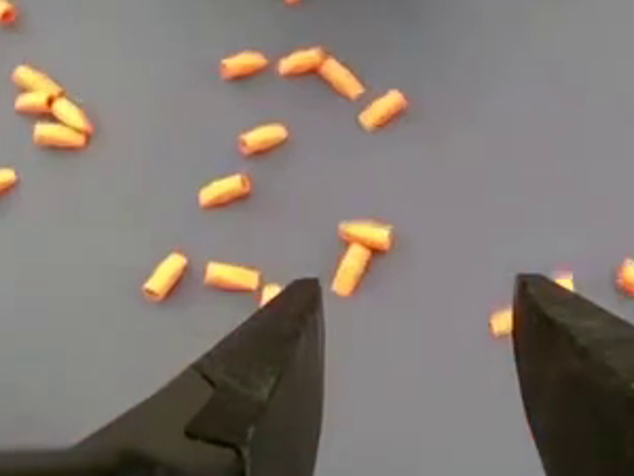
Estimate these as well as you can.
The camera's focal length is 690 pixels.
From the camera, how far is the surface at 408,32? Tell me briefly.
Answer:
The depth is 0.379 m.
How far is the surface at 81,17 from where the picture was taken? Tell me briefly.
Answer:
It's roughly 0.397 m from the lens.
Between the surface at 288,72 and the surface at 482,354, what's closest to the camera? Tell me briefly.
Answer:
That's the surface at 482,354.
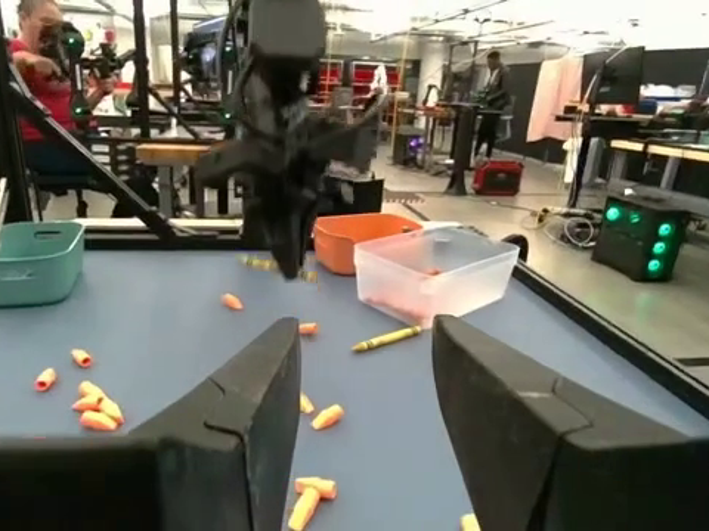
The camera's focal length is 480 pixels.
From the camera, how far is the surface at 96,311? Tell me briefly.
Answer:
The depth is 0.508 m.
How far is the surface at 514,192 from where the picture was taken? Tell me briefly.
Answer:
It's roughly 4.784 m from the lens.
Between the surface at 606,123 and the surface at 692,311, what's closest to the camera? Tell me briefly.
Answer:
That's the surface at 692,311.
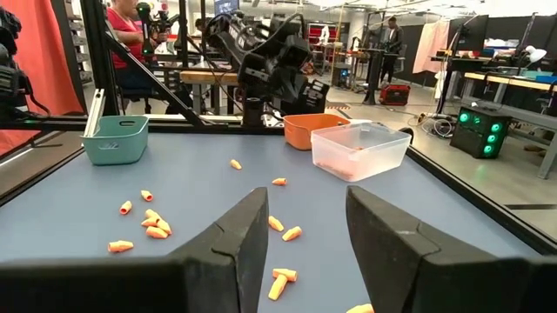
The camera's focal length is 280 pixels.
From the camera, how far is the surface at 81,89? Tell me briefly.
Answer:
The depth is 3.316 m.
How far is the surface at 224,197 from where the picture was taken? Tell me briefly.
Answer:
It's roughly 0.449 m from the lens.
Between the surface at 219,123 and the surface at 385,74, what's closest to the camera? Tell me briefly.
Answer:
That's the surface at 219,123.
